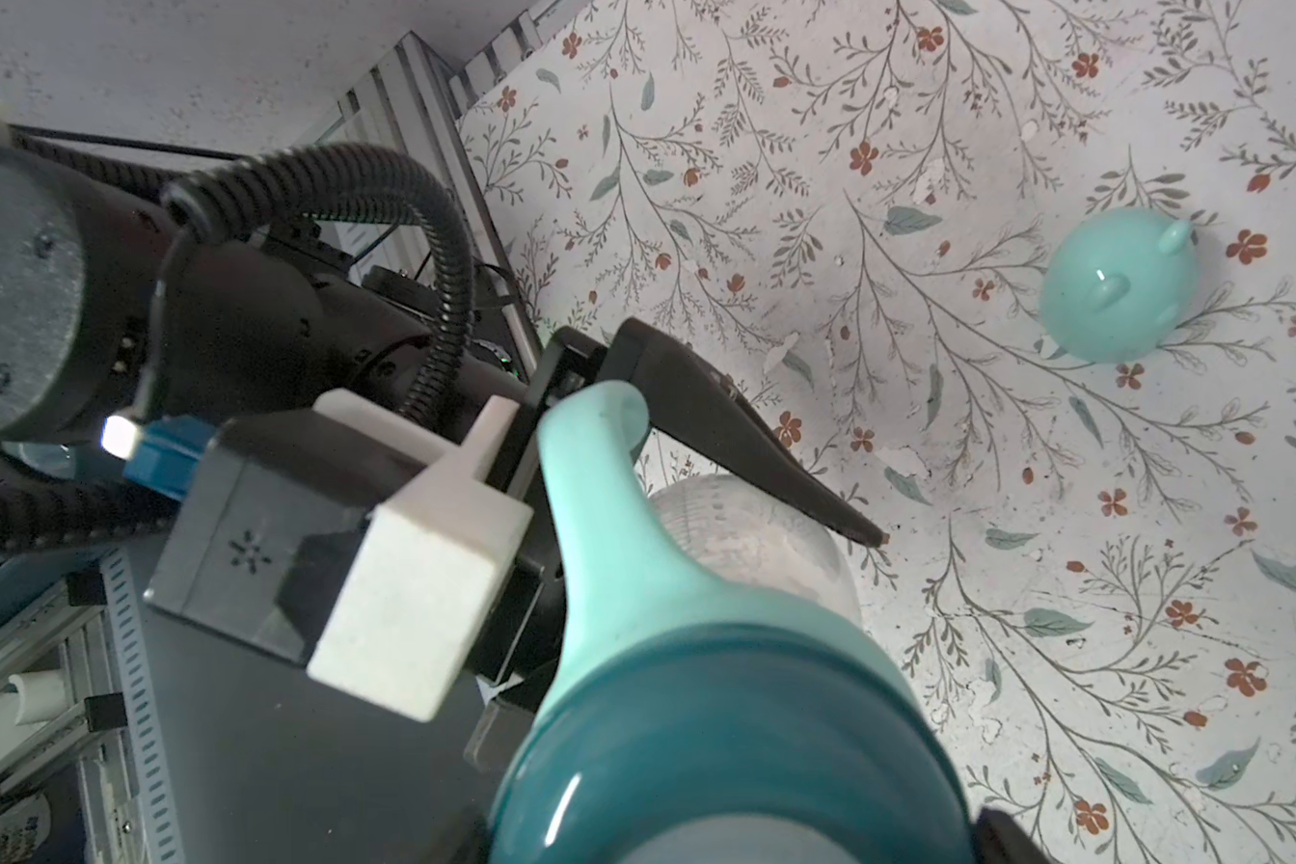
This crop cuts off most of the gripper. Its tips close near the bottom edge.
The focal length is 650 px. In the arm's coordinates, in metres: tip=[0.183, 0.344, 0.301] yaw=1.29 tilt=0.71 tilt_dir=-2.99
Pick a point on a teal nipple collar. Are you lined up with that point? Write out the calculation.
Teal nipple collar: pixel (714, 715)
Going straight down, the gripper lands at: (735, 852)
Offset right in the image: about 0.005 m (measured in the arm's xy plane; from this camera angle, the point appears left of the landing spot)
Offset up in the image: about 0.021 m
Image right, in the arm's axes = (cos(yaw), sin(yaw)) = (cos(1.29), sin(1.29)) = (0.277, 0.961)
Image up, in the arm's axes = (-sin(yaw), cos(yaw)) = (-0.961, 0.277)
Move = offset right * image right + offset up * image up = 0.005 * (0.277, 0.961) + 0.021 * (-0.961, 0.277) = (-0.019, 0.011) m
New position = tip + move = (0.183, 0.344) + (-0.019, 0.011) = (0.164, 0.355) m
Distance to move = sqrt((-0.019)^2 + 0.011^2) = 0.022 m
Lined up (within 0.02 m)? 0.022 >= 0.02, so no
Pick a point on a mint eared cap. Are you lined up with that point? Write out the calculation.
Mint eared cap: pixel (1118, 285)
Going straight down, the gripper lands at: (735, 852)
Offset right in the image: about 0.106 m
Offset up in the image: about 0.170 m
Image right, in the arm's axes = (cos(yaw), sin(yaw)) = (cos(1.29), sin(1.29)) = (0.277, 0.961)
Image up, in the arm's axes = (-sin(yaw), cos(yaw)) = (-0.961, 0.277)
Move = offset right * image right + offset up * image up = 0.106 * (0.277, 0.961) + 0.170 * (-0.961, 0.277) = (-0.134, 0.149) m
New position = tip + move = (0.183, 0.344) + (-0.134, 0.149) = (0.049, 0.493) m
Distance to move = sqrt((-0.134)^2 + 0.149^2) = 0.200 m
Lined up (within 0.02 m)? 0.200 >= 0.02, so no
